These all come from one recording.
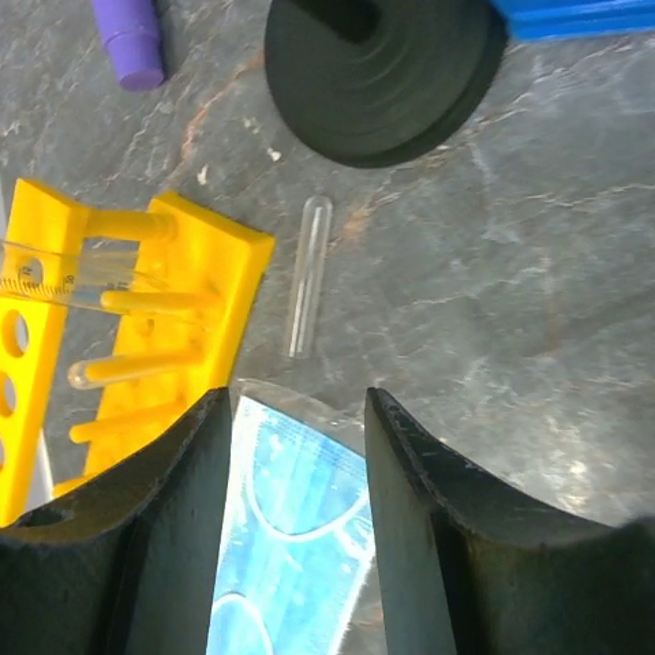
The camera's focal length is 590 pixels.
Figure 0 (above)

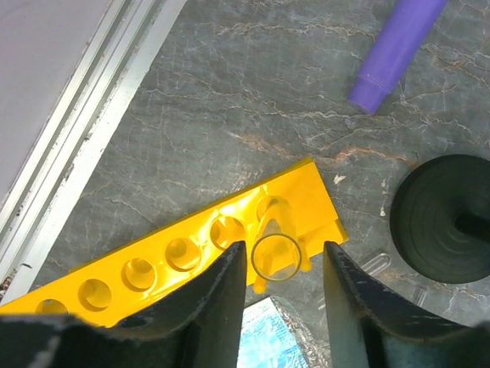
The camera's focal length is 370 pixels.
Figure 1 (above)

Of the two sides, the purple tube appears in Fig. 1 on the right.
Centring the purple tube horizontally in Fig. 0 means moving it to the right.
